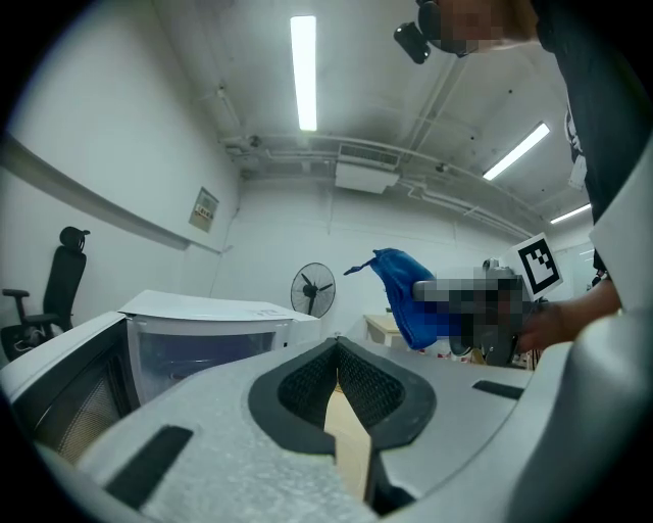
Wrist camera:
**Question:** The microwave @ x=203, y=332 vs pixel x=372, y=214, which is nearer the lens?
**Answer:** The microwave @ x=203, y=332.

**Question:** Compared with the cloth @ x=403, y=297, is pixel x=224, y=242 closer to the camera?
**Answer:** No.

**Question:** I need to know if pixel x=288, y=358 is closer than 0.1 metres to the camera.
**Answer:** Yes.

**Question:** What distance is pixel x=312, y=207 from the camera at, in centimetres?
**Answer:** 263.2 centimetres.

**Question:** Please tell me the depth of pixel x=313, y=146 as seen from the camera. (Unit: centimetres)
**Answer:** 216.0 centimetres.

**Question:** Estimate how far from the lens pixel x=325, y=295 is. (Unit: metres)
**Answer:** 2.176 metres.

